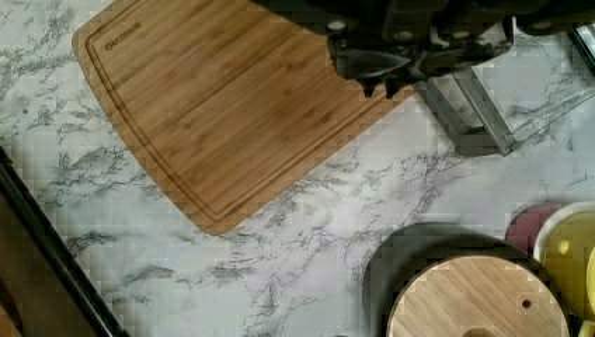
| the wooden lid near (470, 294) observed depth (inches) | 13.0 |
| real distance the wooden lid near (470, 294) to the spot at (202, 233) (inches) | 12.2 |
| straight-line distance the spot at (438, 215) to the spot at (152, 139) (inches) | 13.5 |
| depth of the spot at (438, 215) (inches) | 19.8 |
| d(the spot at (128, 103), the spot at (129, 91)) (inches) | 0.5 |
